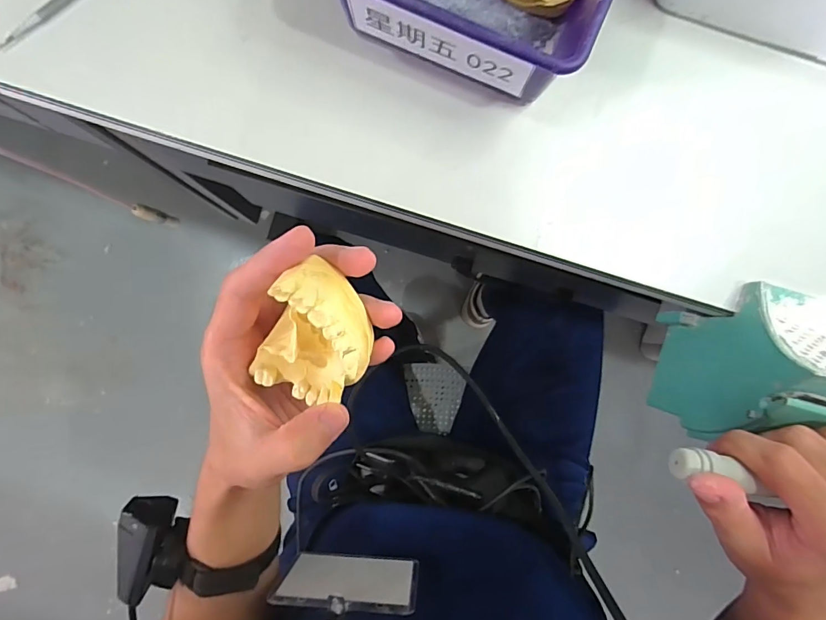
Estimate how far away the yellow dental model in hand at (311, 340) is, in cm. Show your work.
Opposite edges: (313, 255), (313, 406)
True size ~ 7.1 cm
Apparent size = 406 - 255 = 151 px
Focal length ~ 450 px
Depth = focal length * true size / apparent size = 450 * 7.1 / 151 = 21.2 cm
